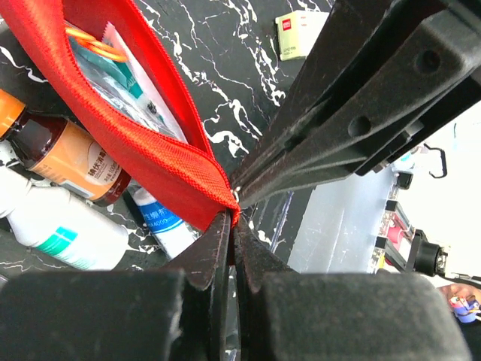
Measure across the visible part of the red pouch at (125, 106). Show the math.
Physical span ≈ 5.2 cm
Endpoints: (90, 132), (176, 70)
Apparent span = sqrt((176 - 90)^2 + (132 - 70)^2) = 106 px
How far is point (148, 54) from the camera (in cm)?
15.0
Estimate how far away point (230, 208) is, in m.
0.134
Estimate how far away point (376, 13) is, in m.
0.105
